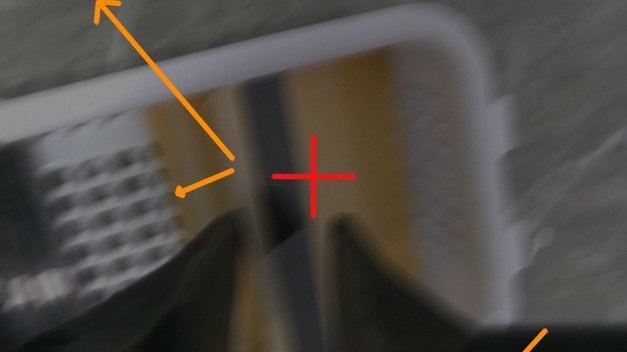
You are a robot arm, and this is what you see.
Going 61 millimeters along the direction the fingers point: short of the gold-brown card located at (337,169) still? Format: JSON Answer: {"result": false}
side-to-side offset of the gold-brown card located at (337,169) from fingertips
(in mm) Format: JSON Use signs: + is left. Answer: {"left_mm": -15}
